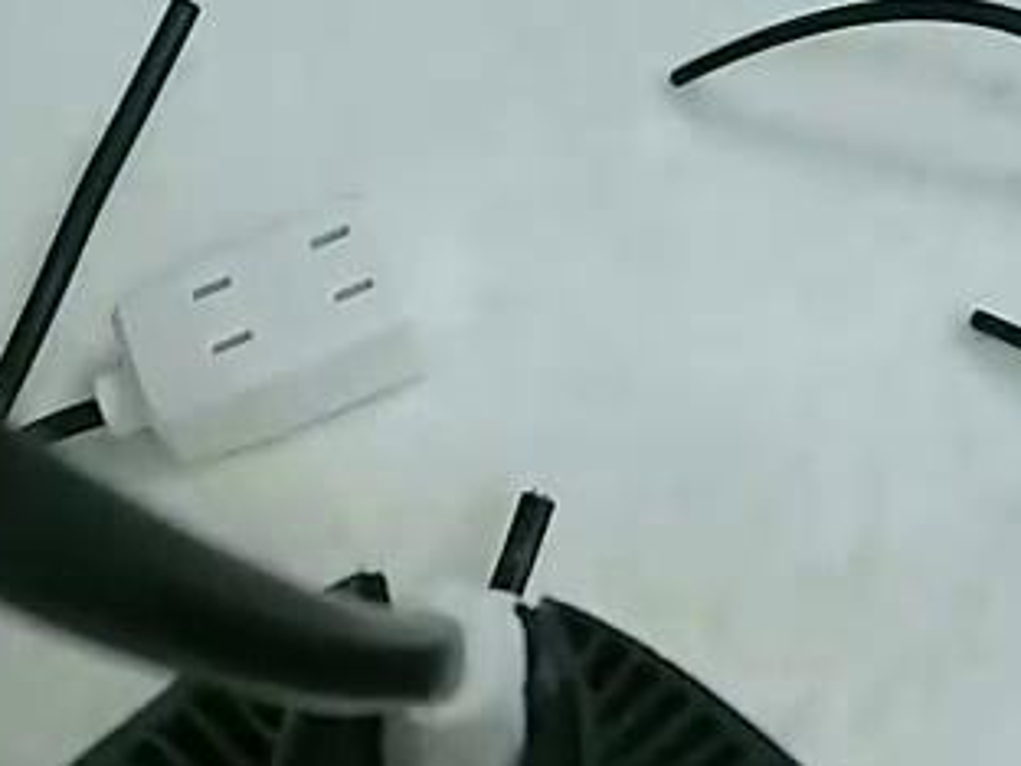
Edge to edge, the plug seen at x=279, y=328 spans 0.03 metres.
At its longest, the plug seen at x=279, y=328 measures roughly 0.05 metres.
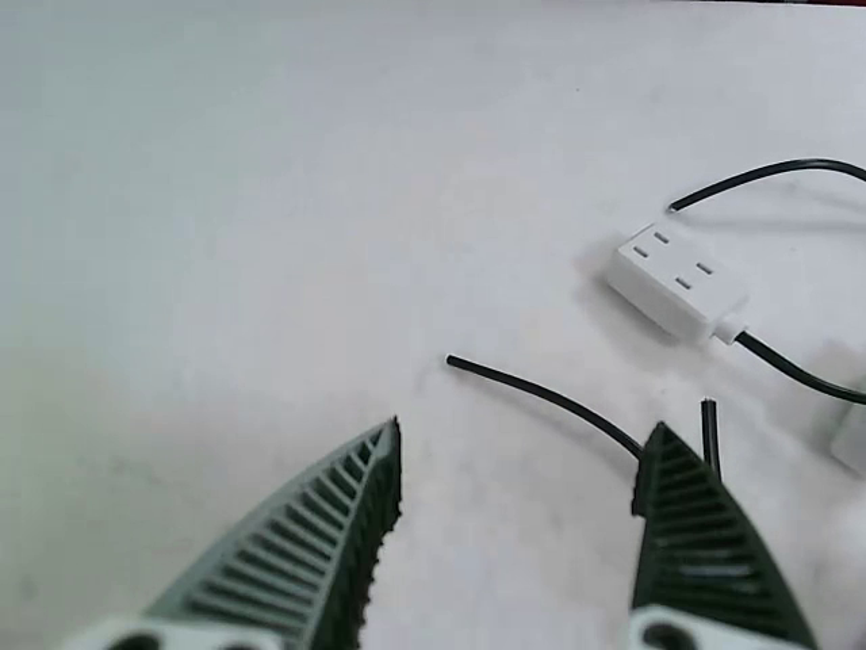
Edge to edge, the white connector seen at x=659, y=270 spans 0.03 metres.
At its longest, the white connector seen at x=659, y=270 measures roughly 0.05 metres.
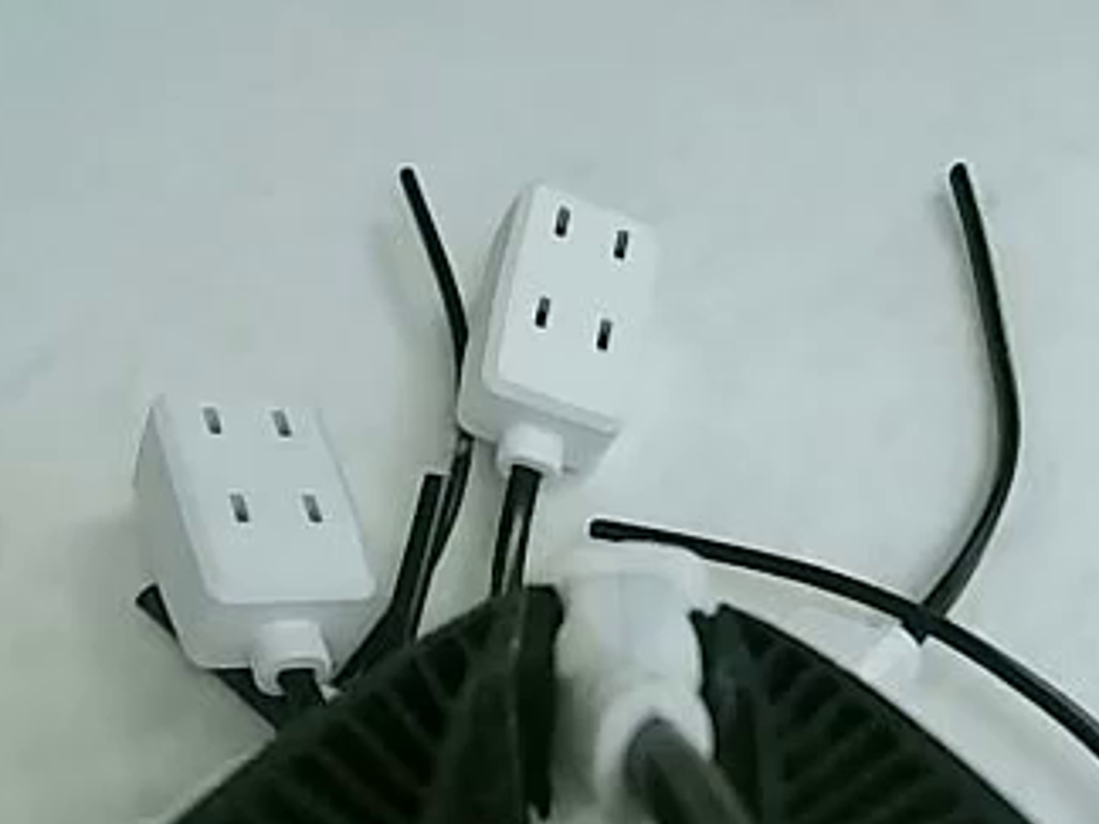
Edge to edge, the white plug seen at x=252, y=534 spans 0.03 metres.
